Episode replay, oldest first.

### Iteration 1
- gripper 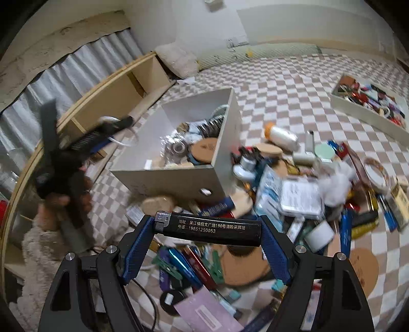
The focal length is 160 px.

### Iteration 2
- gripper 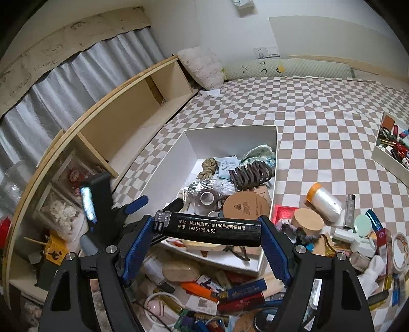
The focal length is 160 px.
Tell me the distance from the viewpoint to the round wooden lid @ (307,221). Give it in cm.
about 23.6 cm

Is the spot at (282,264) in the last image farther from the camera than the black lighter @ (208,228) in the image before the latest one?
no

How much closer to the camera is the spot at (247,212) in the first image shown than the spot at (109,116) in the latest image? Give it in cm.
45.9 cm

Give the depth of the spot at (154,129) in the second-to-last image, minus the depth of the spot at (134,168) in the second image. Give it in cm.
-12.2 cm

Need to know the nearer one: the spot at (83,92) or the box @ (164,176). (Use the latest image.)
the box @ (164,176)

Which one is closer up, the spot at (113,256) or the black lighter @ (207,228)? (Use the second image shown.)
the spot at (113,256)

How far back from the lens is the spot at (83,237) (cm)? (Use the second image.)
about 17.7 cm

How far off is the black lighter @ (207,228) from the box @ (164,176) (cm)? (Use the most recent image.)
about 30.2 cm

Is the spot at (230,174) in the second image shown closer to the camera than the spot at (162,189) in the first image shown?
no

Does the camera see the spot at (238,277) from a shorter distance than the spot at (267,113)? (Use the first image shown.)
yes

